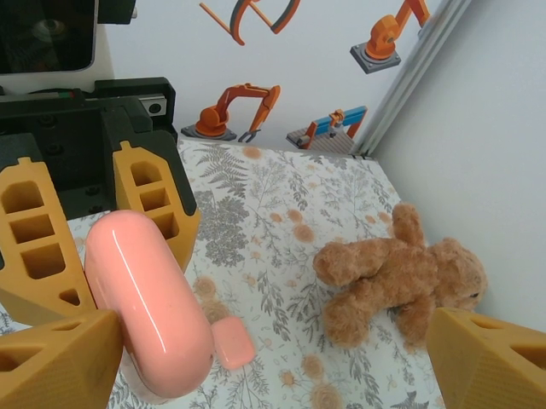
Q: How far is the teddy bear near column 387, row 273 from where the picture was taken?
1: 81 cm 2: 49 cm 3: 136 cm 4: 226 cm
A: 2
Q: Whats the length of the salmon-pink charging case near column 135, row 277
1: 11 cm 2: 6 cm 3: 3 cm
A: 2
